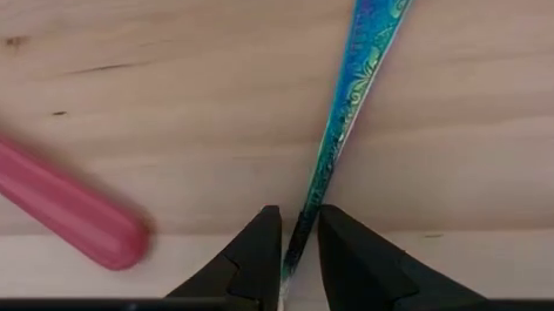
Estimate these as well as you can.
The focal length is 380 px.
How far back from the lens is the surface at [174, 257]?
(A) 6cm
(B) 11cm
B
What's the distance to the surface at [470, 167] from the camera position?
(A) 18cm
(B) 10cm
B
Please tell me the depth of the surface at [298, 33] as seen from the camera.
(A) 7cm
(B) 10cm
B
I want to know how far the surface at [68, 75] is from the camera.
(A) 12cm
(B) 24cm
A
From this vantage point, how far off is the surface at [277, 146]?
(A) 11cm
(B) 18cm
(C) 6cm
A
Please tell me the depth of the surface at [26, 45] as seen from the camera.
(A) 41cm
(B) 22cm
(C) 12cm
C
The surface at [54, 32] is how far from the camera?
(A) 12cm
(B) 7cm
A
